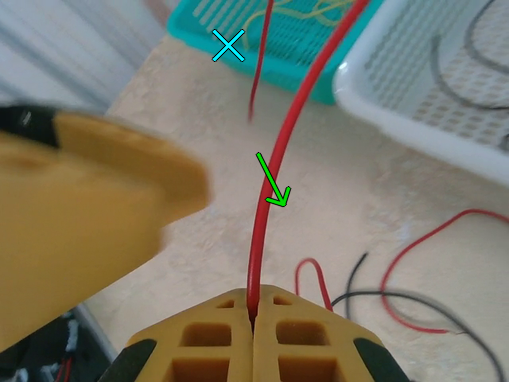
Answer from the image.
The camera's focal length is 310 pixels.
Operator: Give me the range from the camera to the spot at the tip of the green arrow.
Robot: ~14.3 inches.
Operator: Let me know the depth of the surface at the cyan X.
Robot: ~13.5 inches.
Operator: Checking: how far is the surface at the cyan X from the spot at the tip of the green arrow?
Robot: ~7.4 inches.
